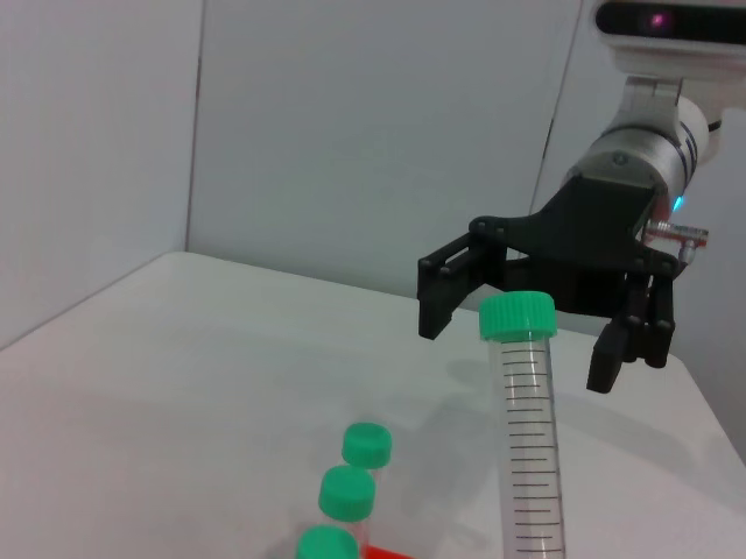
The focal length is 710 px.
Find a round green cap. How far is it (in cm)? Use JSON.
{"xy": [366, 445], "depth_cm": 29.3}
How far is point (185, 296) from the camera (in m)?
0.713
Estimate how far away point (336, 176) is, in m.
0.809
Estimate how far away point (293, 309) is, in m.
0.729
